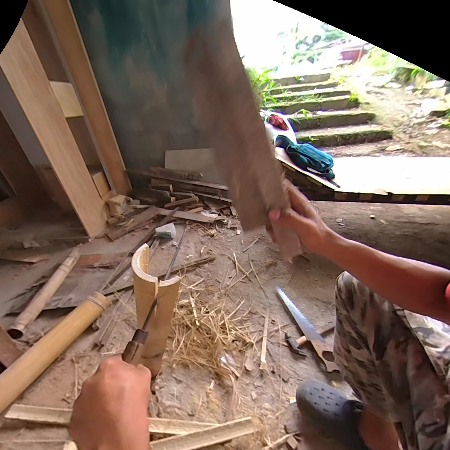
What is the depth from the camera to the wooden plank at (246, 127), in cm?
26.9
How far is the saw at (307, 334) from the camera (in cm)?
89.3
